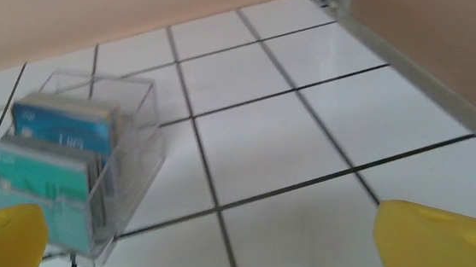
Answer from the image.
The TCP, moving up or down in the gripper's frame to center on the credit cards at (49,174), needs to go 2.7 in down.
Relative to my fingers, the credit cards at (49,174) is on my left.
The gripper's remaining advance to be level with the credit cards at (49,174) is 4.0 in.
